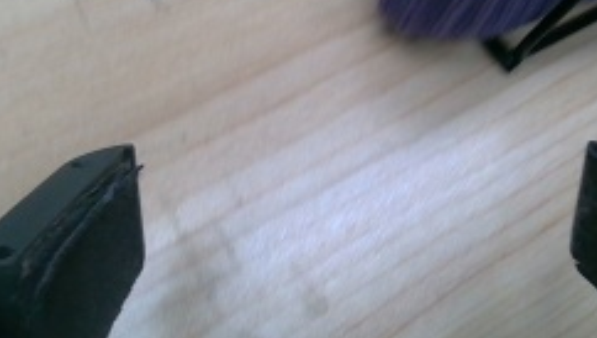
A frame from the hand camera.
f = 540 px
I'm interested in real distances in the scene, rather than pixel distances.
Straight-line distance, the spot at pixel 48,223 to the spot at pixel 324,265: 7.5 cm.
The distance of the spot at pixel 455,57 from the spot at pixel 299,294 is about 7.9 cm.
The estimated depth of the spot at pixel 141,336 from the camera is 12.7 cm.
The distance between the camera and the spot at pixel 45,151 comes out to 14.1 cm.
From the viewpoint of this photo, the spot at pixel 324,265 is 13.3 cm away.
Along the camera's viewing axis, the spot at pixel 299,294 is 13.0 cm out.
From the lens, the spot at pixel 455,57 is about 15.2 cm away.
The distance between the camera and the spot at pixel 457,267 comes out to 13.2 cm.
